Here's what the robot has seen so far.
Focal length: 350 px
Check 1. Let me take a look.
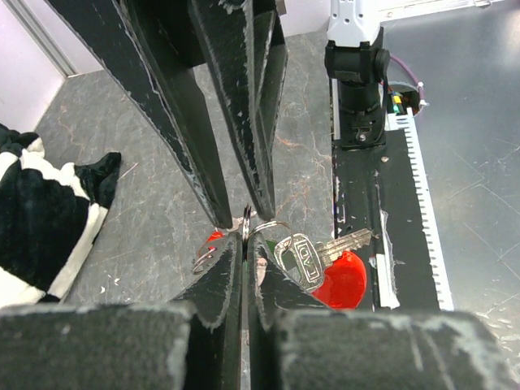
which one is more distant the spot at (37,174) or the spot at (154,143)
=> spot at (154,143)
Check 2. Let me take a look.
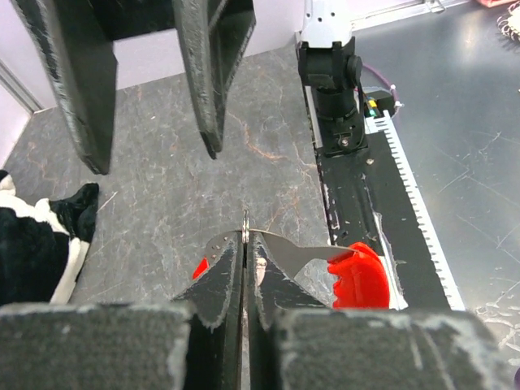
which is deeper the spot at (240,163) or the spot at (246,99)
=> spot at (246,99)
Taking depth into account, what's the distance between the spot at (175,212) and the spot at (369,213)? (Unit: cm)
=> 30.7
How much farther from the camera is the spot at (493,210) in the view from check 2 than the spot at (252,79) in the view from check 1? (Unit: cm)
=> 34.2
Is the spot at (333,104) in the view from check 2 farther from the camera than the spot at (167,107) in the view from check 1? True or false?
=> True.
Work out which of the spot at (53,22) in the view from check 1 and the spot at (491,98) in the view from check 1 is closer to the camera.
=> spot at (491,98) in the view from check 1
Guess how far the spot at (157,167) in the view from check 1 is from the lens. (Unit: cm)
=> 65.6
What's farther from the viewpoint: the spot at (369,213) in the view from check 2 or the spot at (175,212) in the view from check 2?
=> spot at (175,212) in the view from check 2
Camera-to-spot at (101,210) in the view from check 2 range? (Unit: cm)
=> 62.6
